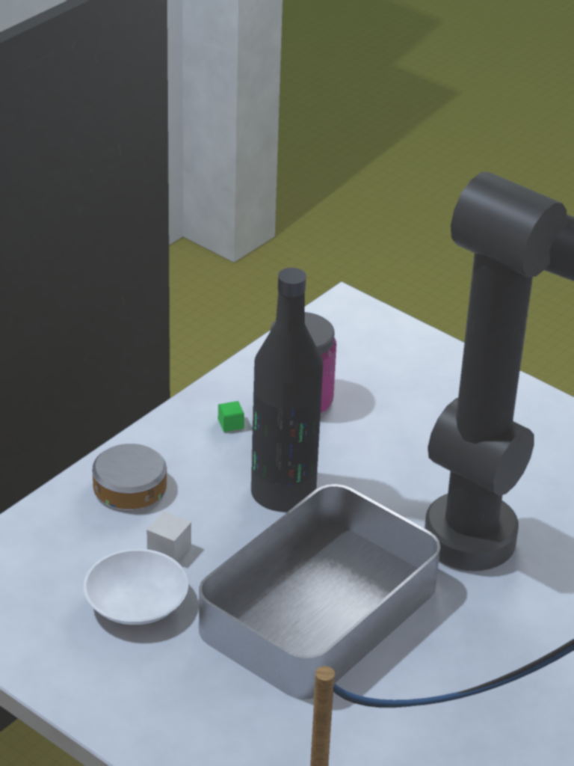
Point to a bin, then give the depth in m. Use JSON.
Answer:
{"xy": [318, 589], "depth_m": 2.124}

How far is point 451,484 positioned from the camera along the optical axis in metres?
2.132

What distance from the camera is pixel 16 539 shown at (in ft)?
7.139

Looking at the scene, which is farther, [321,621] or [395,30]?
[395,30]

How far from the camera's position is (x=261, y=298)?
3.932m

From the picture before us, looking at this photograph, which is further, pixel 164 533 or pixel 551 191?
pixel 551 191

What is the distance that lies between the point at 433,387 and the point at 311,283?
157.9 centimetres

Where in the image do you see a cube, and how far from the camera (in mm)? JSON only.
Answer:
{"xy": [231, 416], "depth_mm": 2322}

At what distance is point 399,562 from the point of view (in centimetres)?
216.1

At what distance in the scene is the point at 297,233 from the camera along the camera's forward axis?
4122 mm

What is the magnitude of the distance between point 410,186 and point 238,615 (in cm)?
231.6

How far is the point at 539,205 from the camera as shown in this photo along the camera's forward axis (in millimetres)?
1895

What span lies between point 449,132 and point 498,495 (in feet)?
8.124

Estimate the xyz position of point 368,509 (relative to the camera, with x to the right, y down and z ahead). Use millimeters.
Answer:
(91, 139, 2163)

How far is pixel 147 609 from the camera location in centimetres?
209.1

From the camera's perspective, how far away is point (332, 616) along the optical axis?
209.3 cm

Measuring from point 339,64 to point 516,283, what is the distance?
2.837 metres

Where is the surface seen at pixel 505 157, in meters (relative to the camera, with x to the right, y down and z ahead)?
(0.491, -0.506, 4.390)

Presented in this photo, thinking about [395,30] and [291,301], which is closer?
[291,301]
